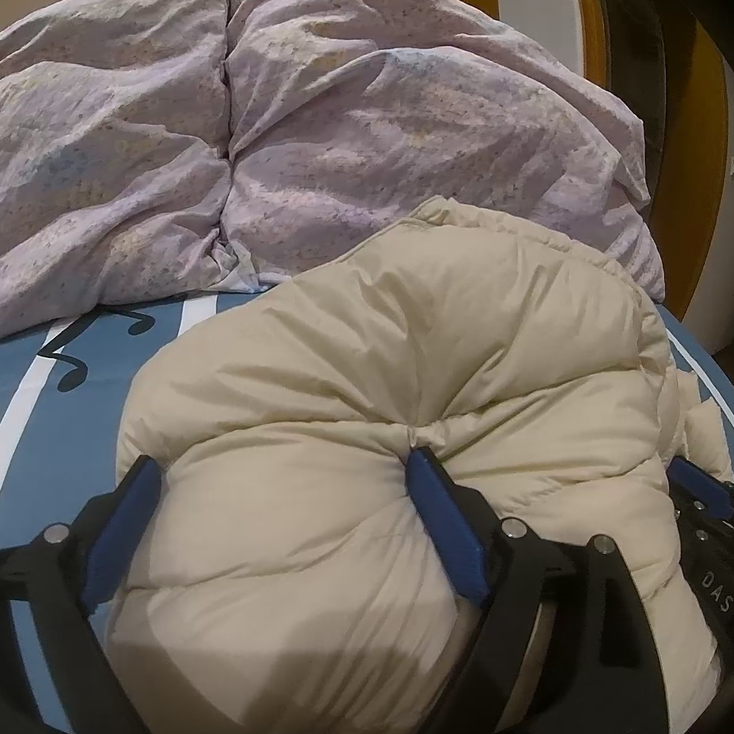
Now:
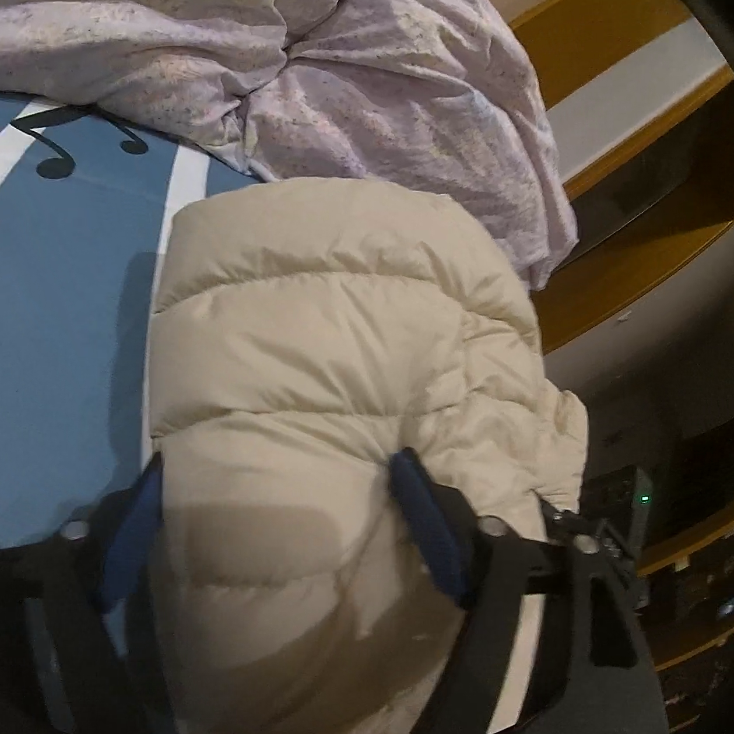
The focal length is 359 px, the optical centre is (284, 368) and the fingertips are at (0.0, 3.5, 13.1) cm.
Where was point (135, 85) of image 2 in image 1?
[112, 275]
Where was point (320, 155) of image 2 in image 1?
[312, 229]
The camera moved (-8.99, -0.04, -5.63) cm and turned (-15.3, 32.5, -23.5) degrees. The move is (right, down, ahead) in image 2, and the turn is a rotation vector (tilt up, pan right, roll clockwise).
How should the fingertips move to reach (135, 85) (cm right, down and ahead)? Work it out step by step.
Match in image 1: (112, 275)
Lens distortion: significant, but it mostly cancels in the depth
Without the rotation = (112, 275) rotated by (15.3, -32.5, 23.5) degrees = (-223, -148)
Parallax in x = -223 − 135 = -358 px
Pixels from centre = -223 − 284 = -507 px
Depth = (focal length × move right − pixels from centre × move ahead) ÷ parallax = (359 × (-8.99) − (-507) × (-5.63)) ÷ (-358) = (-3227.41 − 2854.41) ÷ (-358) = -6081.82 ÷ (-358) = 17.0 cm
Right of the camera ≈ -10.1 cm
Down from the camera ≈ -19.1 cm
Offset = (right, down, depth) − fingertips = (-10.1, -19.1, 17.0) − (0.0, 3.5, 13.1) = (-10.1, -22.6, 3.9) cm
Would the fingertips close on that exact spot? no
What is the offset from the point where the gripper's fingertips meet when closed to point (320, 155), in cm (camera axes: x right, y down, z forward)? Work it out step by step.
Match in image 1: (312, 229)
Lens distortion: significant, but it mostly cancels in the depth
Without the rotation = (312, 229) rotated by (15.3, -32.5, 23.5) degrees = (181, 68)
Parallax in x = 181 − 320 = -139 px
Pixels from centre = 181 − 284 = -103 px
Depth = (focal length × move right − pixels from centre × move ahead) ÷ parallax = (359 × (-8.99) − (-103) × (-5.63)) ÷ (-139) = (-3227.41 − 579.89) ÷ (-139) = -3807.3 ÷ (-139) = 27.4 cm
Right of the camera ≈ 3.1 cm
Down from the camera ≈ -18.6 cm
Offset = (right, down, depth) − fingertips = (3.1, -18.6, 27.4) − (0.0, 3.5, 13.1) = (3.1, -22.1, 14.3) cm
Would the fingertips close on that exact spot? no
